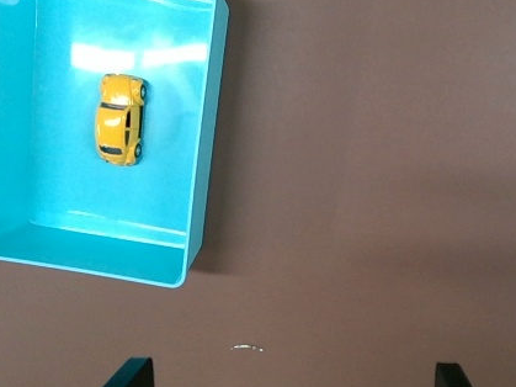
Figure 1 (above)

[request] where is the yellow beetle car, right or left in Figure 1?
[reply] left
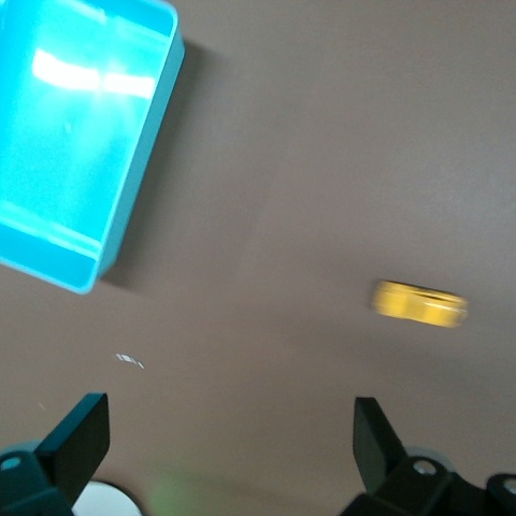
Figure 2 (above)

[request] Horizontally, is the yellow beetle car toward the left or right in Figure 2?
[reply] right
